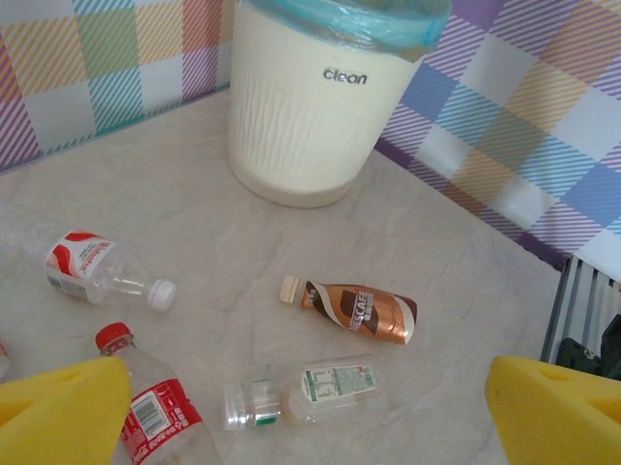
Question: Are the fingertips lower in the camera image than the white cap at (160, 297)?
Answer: yes

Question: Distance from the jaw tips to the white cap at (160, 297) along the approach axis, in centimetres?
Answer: 26.0

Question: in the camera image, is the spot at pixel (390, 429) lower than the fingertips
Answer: yes

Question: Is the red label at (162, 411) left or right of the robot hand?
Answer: left

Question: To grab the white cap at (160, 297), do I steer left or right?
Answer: left

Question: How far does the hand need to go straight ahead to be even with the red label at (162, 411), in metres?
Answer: 0.149

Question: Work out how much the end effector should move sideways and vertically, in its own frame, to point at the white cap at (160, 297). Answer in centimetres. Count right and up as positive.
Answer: -15.1, -16.2

